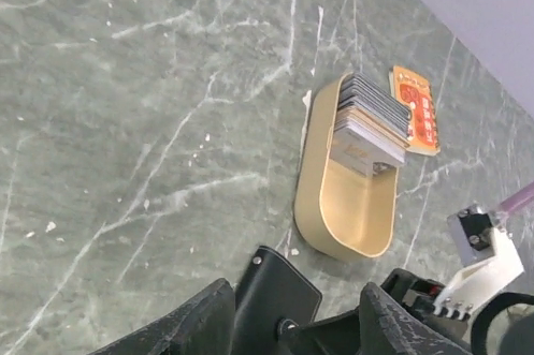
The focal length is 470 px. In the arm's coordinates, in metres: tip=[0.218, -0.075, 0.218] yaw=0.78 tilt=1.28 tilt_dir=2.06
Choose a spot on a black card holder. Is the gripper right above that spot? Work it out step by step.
Black card holder: at (279, 297)
Going straight down, the gripper lands at: (78, 322)
Offset right in the image ~ 0.155 m
Offset up in the image ~ 0.031 m
Image right, in the arm's axes = (cos(yaw), sin(yaw)) = (cos(0.78), sin(0.78)) = (0.711, 0.703)
Image up, in the arm's axes = (-sin(yaw), cos(yaw)) = (-0.703, 0.711)
Move = offset right * image right + offset up * image up = 0.155 * (0.711, 0.703) + 0.031 * (-0.703, 0.711) = (0.088, 0.131) m
Goal = tip + move = (0.218, -0.075) + (0.088, 0.131) = (0.306, 0.056) m
Length of the move = sqrt(0.088**2 + 0.131**2) = 0.158 m
Lined up (within 0.02 m)? 0.158 >= 0.02, so no
